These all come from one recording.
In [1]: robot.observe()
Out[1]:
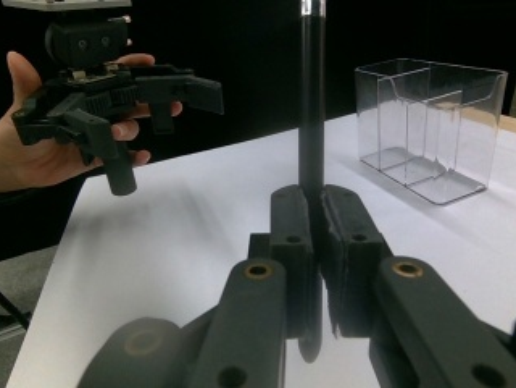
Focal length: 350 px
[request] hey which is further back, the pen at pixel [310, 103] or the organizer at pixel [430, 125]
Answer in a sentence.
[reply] It's the organizer.
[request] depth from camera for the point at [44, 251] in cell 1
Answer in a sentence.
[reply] The camera is 179.2 centimetres from the point at [44, 251] in cell 1.
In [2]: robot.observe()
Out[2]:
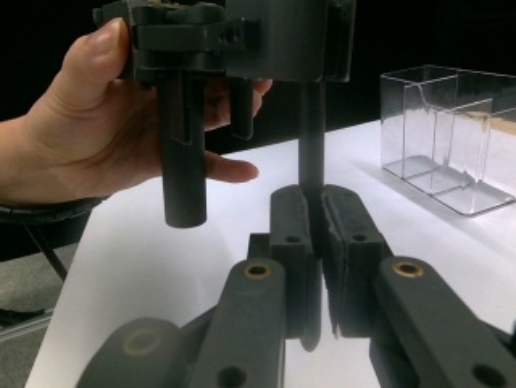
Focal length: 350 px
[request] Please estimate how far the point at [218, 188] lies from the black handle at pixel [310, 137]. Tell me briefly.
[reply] 32.6 centimetres
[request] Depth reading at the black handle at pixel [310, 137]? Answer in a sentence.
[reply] The camera is 8.5 centimetres from the black handle at pixel [310, 137].
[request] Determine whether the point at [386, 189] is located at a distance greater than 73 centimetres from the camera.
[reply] no
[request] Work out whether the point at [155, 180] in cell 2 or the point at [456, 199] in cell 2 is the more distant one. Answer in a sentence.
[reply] My answer is the point at [155, 180] in cell 2.
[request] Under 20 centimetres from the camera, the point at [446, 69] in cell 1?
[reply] no
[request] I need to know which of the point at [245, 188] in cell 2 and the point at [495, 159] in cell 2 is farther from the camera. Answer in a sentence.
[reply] That's the point at [245, 188] in cell 2.
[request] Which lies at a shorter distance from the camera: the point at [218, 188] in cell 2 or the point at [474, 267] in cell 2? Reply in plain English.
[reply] The point at [474, 267] in cell 2, by the look of it.
